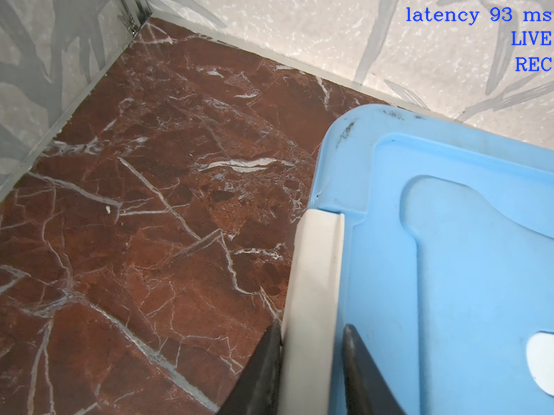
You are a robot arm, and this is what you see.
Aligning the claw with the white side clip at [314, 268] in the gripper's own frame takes 0 cm right and 2 cm up.
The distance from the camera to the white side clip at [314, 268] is 10 cm.
